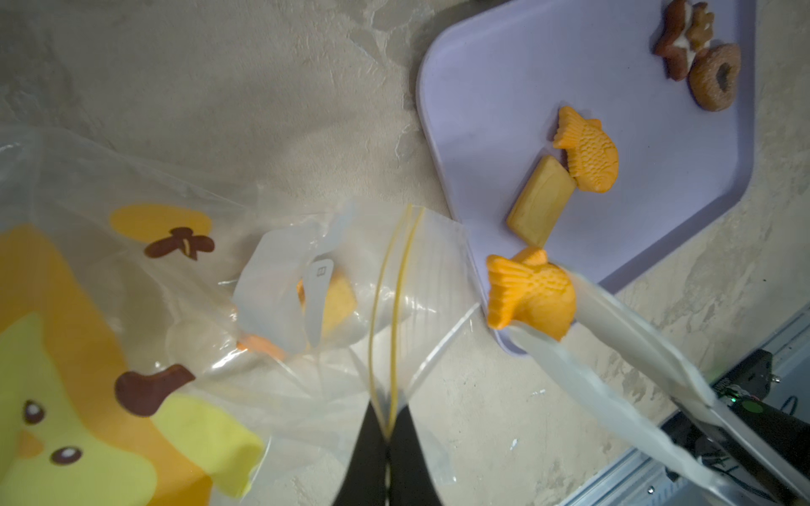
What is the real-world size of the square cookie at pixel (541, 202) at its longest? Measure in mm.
About 56 mm.

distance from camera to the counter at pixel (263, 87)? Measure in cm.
Looks like 14.5 cm.

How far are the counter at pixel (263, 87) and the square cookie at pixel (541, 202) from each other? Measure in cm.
About 18.7 cm apart.

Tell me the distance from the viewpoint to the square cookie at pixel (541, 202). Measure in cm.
The square cookie at pixel (541, 202) sits about 20.2 cm away.

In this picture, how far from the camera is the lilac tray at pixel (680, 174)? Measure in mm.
249 mm from the camera.

